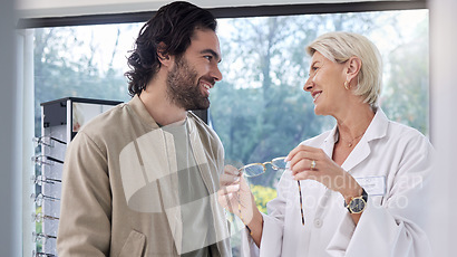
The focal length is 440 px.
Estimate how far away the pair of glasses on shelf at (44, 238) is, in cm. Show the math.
Edges: (33, 237), (56, 239)
Real span ≈ 10.6 cm
Span in the image = √((56 - 33)² + (239 - 237)²) = 23 px
Distance = focal length × real span / span in the image = 440 × 10.6 / 23 = 202.8 cm
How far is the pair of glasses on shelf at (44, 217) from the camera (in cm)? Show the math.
Edges: (33, 219), (59, 217)
Real span ≈ 11.7 cm
Span in the image = √((59 - 33)² + (219 - 217)²) = 26 px
Distance = focal length × real span / span in the image = 440 × 11.7 / 26 = 198.0 cm
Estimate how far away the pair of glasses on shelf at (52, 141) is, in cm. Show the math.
Edges: (32, 140), (67, 144)
Real span ≈ 15.8 cm
Span in the image = √((67 - 32)² + (144 - 140)²) = 35 px
Distance = focal length × real span / span in the image = 440 × 15.8 / 35 = 198.6 cm
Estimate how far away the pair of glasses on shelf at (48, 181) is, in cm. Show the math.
Edges: (32, 180), (61, 180)
Real span ≈ 13.1 cm
Span in the image = 61 - 32 = 29 px
Distance = focal length × real span / span in the image = 440 × 13.1 / 29 = 198.8 cm
